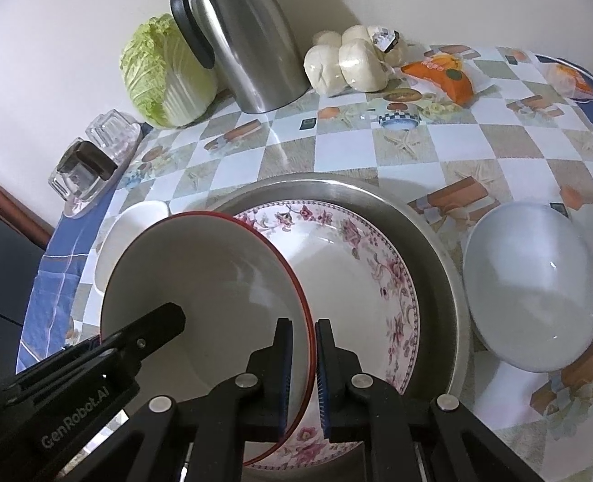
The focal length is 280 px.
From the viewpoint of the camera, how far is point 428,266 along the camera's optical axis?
0.149 metres

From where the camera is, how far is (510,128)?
239 mm

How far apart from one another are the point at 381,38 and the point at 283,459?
465mm

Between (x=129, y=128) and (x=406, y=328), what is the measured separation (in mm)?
659

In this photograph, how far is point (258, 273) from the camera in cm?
14.6

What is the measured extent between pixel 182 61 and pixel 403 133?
34.8 centimetres

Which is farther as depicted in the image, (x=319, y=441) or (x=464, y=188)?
(x=464, y=188)

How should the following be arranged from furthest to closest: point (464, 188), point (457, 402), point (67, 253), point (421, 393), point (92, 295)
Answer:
point (67, 253) → point (92, 295) → point (464, 188) → point (421, 393) → point (457, 402)

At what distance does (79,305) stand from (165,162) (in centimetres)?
27.2

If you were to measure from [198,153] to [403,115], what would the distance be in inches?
11.61

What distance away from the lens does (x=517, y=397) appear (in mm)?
129

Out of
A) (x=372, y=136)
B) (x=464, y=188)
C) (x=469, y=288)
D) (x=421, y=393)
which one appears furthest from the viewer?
(x=372, y=136)

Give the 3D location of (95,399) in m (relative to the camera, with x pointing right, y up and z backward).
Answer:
(-0.065, -0.050, -0.061)

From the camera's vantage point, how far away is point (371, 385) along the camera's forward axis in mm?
73

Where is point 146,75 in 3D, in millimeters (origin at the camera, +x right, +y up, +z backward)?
(-234, 262, -334)

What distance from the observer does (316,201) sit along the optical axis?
19.5 centimetres

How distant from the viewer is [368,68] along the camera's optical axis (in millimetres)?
296

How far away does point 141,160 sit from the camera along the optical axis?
1.508 ft

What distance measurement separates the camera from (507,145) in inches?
9.06

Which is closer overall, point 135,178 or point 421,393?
point 421,393

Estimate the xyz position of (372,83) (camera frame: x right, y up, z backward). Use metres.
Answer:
(0.100, 0.209, -0.317)

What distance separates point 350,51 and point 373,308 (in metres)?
0.315

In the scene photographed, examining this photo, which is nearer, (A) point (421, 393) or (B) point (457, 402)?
(B) point (457, 402)
